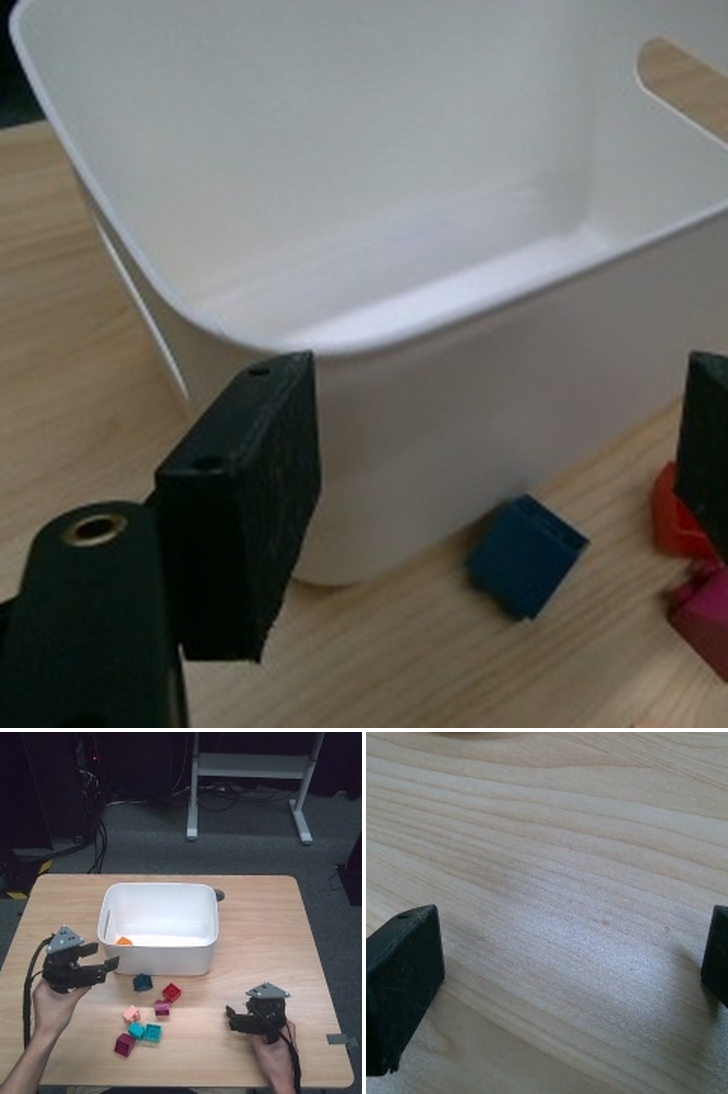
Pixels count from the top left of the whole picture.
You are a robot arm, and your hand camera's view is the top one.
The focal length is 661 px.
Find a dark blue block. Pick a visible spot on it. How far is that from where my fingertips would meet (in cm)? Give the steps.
Where the fingertips would meet: at (493, 408), depth ≈ 11.4 cm
Dark blue block: at (526, 556), depth ≈ 23.2 cm
Forward = object depth − fingertip depth = 23.2 − 11.4 = 11.8 cm
Right of the fingertips ≈ 2.2 cm
Down from the fingertips ≈ 6.0 cm
Total distance = √(forward² + right² + down²) = √(11.8² + 2.2² + 6.0²) = 13.4 cm
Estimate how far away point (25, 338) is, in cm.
29.8
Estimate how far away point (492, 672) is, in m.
0.230
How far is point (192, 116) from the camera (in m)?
0.254
